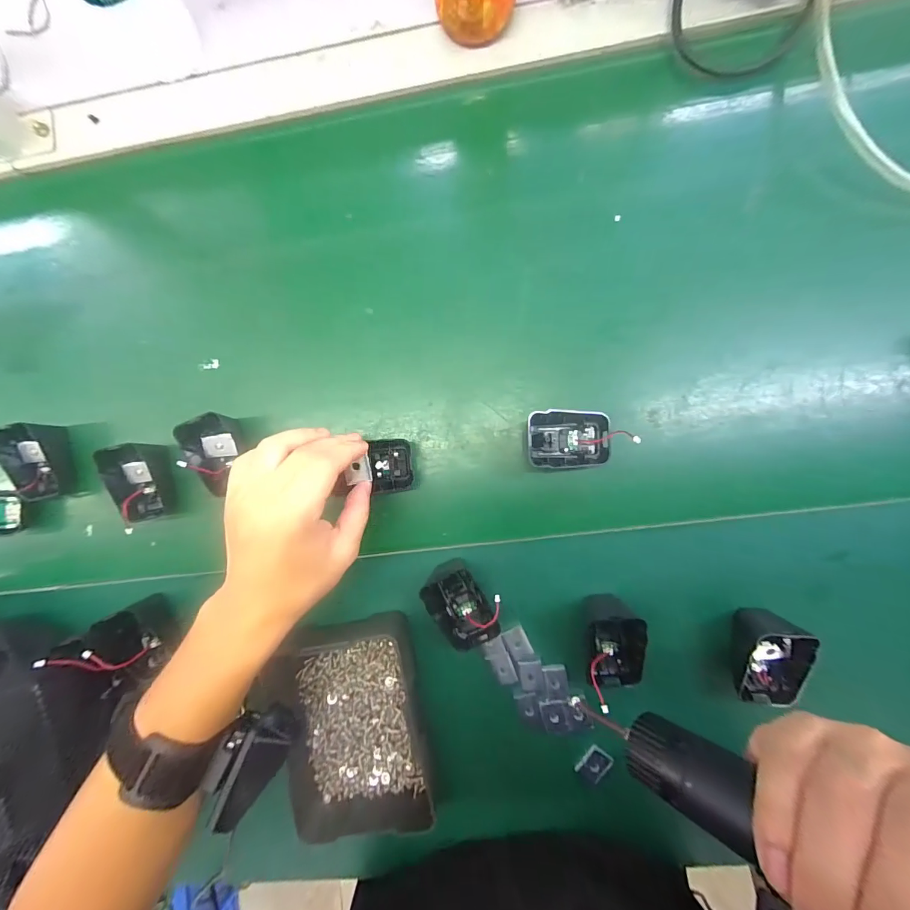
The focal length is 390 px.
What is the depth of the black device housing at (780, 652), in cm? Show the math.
Edges: (769, 610), (769, 706)
Physical size ~ 7.5 cm
Size in pixels = 706 - 610 = 96 px
Depth = focal length * physical size / size in pixels = 390 * 7.5 / 96 = 30.5 cm
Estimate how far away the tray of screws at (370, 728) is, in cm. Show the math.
Edges: (341, 624), (367, 834)
Physical size ~ 18.2 cm
Size in pixels = sqrt((367 - 341)**2 + (834 - 624)**2) = 212 px
Depth = focal length * physical size / size in pixels = 390 * 18.2 / 212 = 33.5 cm
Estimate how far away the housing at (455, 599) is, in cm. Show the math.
Edges: (438, 566), (491, 639)
Physical size ~ 7.5 cm
Size in pixels = sqrt((491 - 438)**2 + (639 - 566)**2) = 90 px
Depth = focal length * physical size / size in pixels = 390 * 7.5 / 90 = 32.5 cm
